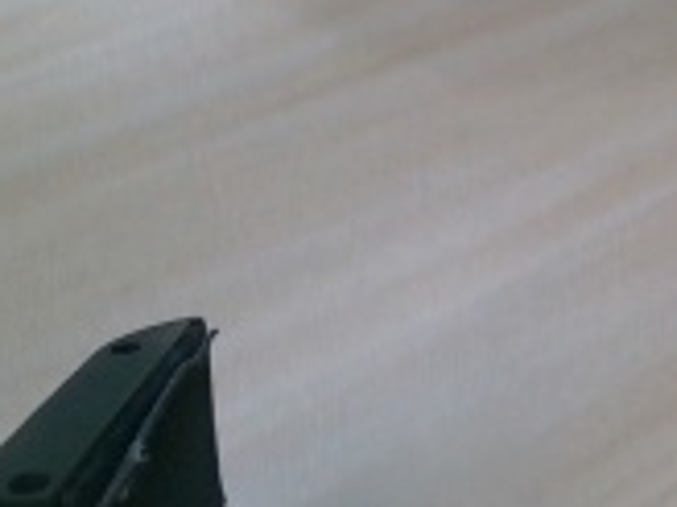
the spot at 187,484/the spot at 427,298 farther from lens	the spot at 427,298
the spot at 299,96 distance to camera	7.3 in
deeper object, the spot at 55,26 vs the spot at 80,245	the spot at 55,26
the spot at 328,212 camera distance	6.7 in
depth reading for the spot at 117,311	6.1 in
